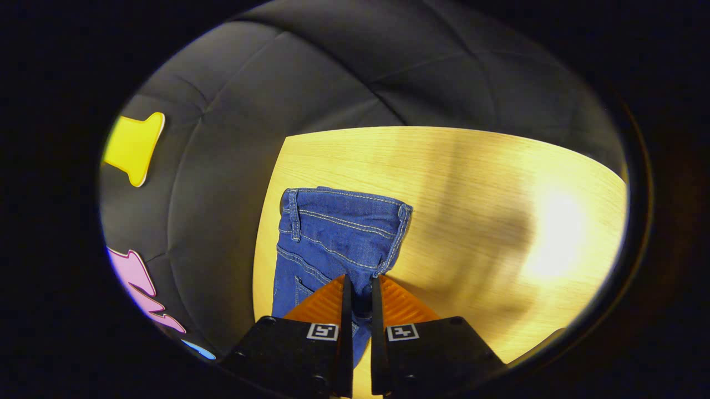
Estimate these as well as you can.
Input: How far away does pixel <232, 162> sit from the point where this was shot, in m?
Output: From the viewpoint of this photo, pixel <232, 162> is 0.285 metres away.
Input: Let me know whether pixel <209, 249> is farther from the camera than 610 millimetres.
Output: nope
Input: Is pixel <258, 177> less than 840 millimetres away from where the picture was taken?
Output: yep
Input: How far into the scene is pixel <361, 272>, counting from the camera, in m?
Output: The distance between the lens and pixel <361, 272> is 0.130 metres.
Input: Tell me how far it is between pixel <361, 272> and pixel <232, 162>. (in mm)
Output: Pixel <232, 162> lies at a distance from pixel <361, 272> of about 335 millimetres.
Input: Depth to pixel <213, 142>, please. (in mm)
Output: From the lens, pixel <213, 142> is about 231 millimetres away.
